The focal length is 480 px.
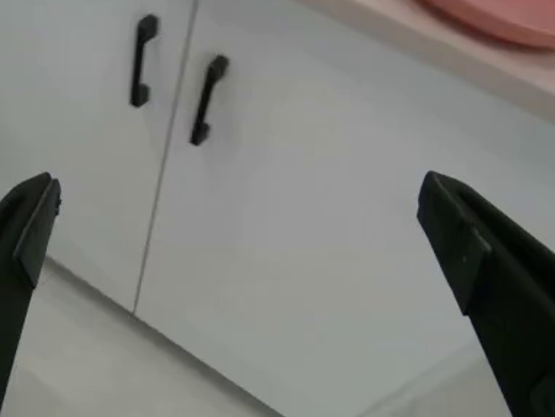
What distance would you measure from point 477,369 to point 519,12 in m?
0.36

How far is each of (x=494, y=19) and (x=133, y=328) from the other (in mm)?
821

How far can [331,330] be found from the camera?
0.62 m

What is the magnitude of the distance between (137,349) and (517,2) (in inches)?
32.25

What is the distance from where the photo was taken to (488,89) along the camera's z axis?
369 millimetres

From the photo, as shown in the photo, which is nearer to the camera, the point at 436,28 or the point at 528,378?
the point at 528,378

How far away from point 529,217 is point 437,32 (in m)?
0.17

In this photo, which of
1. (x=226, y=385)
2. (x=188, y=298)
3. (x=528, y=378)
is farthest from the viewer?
(x=226, y=385)

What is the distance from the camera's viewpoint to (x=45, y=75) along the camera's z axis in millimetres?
552

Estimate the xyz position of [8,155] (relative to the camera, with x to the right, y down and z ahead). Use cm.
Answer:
(-42.8, -8.4, 70.1)

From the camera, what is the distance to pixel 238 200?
0.55 meters

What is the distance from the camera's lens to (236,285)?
0.65m

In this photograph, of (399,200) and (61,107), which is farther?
(61,107)

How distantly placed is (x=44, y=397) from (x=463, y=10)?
0.87 metres

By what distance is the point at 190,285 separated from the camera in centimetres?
69.5

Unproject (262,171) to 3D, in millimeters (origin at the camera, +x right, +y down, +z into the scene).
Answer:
(-17, -39, 507)

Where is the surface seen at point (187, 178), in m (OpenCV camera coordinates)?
(-0.109, -0.035, 0.560)

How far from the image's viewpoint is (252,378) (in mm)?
794

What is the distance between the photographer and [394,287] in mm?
534

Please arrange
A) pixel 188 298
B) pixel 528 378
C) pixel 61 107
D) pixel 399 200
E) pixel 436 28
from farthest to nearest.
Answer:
1. pixel 188 298
2. pixel 61 107
3. pixel 399 200
4. pixel 436 28
5. pixel 528 378

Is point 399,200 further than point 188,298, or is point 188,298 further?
point 188,298

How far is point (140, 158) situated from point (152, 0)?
0.660 feet

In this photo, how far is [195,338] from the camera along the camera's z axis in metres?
0.79
